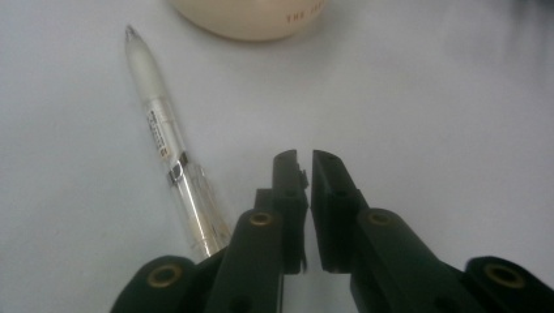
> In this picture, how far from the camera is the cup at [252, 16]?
roughly 0.145 m
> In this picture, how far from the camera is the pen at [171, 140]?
roughly 0.130 m
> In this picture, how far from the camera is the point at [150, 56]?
roughly 0.145 m
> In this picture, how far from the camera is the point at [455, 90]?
roughly 0.184 m
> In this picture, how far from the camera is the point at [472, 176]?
roughly 0.153 m
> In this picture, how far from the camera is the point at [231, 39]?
roughly 0.166 m
